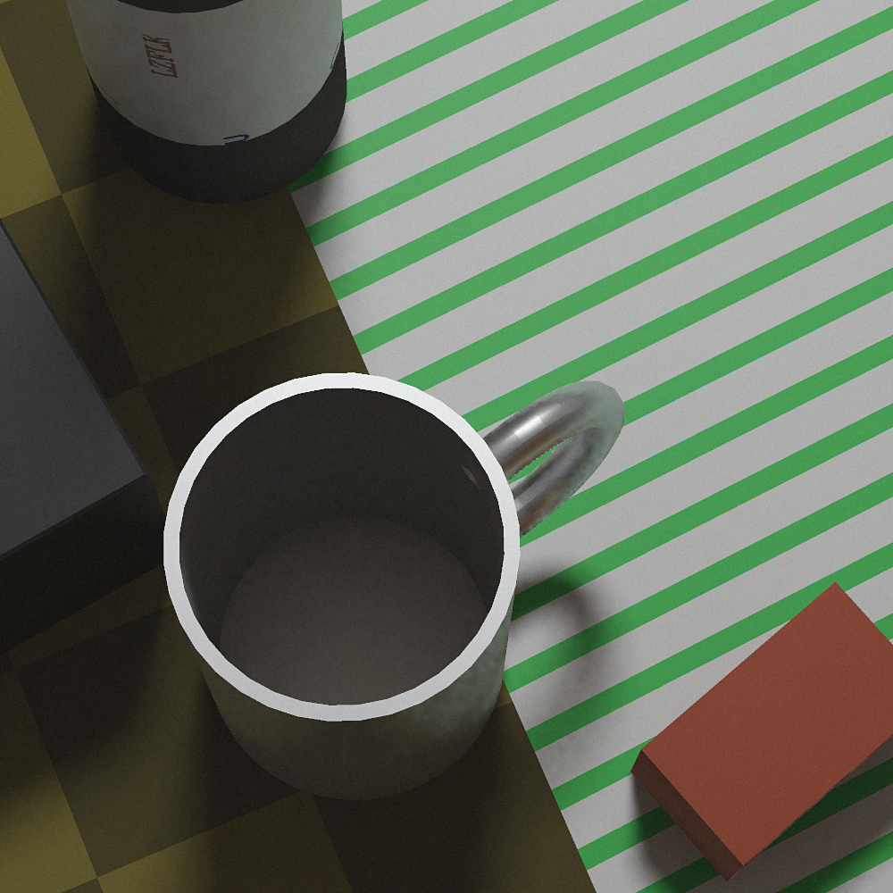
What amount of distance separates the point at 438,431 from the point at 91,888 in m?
0.151

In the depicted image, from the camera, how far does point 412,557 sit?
65.8 centimetres

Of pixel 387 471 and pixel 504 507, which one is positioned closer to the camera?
pixel 504 507

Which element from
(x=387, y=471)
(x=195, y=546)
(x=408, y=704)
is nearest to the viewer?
(x=408, y=704)

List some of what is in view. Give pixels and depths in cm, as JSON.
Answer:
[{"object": "block", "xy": [774, 732], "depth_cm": 61.8}]

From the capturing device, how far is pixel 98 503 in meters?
0.588

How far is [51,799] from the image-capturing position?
647 millimetres

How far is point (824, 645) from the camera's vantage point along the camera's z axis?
2.043 ft

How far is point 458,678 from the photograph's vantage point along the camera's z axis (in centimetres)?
54.1

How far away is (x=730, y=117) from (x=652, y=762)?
0.167m

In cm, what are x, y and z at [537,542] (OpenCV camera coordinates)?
(2.1, 2.2, 66.3)

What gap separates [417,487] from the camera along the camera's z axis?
0.618m

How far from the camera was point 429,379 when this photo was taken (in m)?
0.673

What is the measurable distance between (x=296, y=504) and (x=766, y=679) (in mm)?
111

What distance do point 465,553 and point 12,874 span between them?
4.92 inches

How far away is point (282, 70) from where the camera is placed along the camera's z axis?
61.7cm

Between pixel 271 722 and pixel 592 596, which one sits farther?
pixel 592 596

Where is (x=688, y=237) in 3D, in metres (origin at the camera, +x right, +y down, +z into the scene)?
(0.058, -0.050, 0.682)
